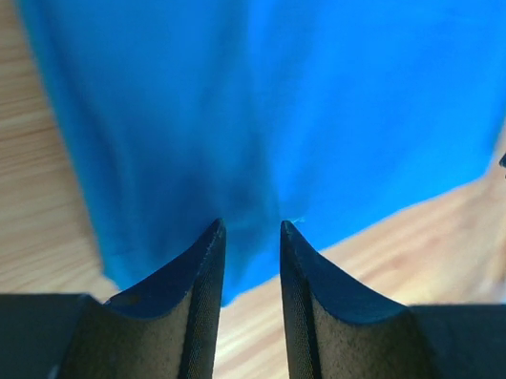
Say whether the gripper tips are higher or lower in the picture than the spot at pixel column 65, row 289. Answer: higher
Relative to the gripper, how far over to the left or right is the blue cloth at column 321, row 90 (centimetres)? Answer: 2.9 cm to the right
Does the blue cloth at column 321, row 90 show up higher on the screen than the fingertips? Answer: yes
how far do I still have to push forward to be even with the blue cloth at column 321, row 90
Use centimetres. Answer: 5.0 cm
